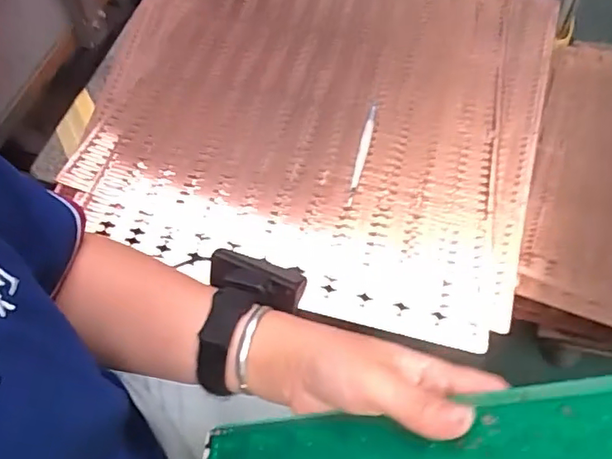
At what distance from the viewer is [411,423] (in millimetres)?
285

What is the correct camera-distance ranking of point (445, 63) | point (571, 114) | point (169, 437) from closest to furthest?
point (169, 437), point (445, 63), point (571, 114)

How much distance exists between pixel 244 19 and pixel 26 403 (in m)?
0.60

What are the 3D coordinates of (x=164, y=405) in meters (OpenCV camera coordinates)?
(-0.134, 0.165, 0.526)

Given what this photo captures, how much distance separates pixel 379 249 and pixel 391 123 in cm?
16.0

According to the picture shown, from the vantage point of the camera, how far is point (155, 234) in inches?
21.31

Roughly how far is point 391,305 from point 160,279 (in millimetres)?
217

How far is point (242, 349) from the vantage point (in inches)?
14.14

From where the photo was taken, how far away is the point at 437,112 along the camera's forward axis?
62.3 cm

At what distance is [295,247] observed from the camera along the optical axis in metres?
0.53

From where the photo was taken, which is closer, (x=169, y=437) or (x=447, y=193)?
(x=169, y=437)

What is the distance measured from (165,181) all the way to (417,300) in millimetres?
275

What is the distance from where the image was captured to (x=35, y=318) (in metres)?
0.26

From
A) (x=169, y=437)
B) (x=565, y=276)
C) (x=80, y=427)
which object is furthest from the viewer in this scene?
(x=565, y=276)

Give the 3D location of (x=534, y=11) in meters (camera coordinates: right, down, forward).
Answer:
(0.286, -0.275, 0.698)

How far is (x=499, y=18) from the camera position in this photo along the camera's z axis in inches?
27.07

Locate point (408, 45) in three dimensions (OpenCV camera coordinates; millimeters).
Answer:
(127, -229, 681)

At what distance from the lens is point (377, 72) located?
0.66 m

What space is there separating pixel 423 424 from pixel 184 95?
1.541 feet

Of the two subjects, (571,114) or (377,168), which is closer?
(377,168)

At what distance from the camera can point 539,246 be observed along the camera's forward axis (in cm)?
81.8

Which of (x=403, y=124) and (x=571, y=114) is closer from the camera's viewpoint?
(x=403, y=124)

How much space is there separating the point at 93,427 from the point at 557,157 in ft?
2.72
